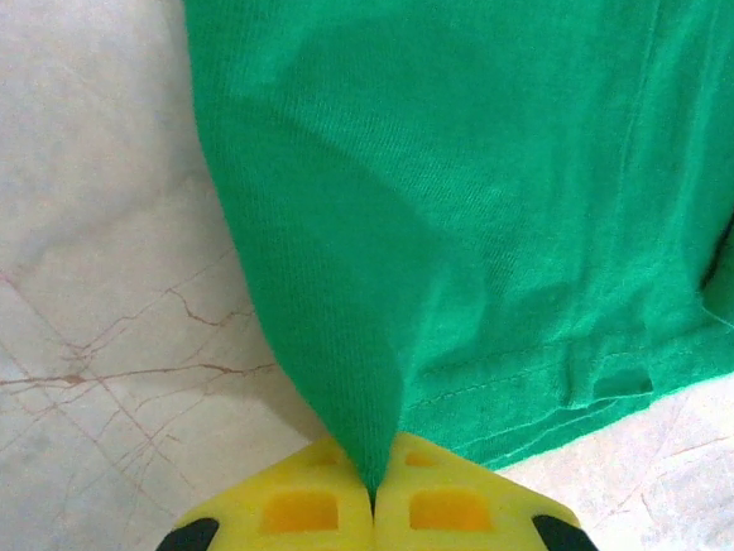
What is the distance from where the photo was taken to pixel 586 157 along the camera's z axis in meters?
0.112

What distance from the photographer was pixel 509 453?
0.402 ft

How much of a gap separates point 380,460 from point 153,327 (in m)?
0.042

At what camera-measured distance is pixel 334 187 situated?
8.4cm

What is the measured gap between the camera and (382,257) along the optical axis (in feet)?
0.293

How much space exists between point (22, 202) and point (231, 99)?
3.2cm

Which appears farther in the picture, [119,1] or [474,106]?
[474,106]

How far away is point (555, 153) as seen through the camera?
0.348 feet

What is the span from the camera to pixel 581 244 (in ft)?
0.379

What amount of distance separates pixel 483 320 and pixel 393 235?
0.031 meters

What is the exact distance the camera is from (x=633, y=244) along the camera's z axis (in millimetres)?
125

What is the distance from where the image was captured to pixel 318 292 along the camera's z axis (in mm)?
79

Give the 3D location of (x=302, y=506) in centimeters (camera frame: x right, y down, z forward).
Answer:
(-0.9, 3.3, 7.1)

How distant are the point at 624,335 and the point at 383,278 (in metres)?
0.081

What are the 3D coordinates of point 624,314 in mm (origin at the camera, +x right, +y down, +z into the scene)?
(69, 10, 132)

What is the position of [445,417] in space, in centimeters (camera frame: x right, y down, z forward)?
(1.7, 3.1, 10.9)

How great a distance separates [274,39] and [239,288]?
39mm

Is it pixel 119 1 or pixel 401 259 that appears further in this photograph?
pixel 401 259

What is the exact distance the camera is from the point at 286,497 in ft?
0.231

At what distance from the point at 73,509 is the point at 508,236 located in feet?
0.307
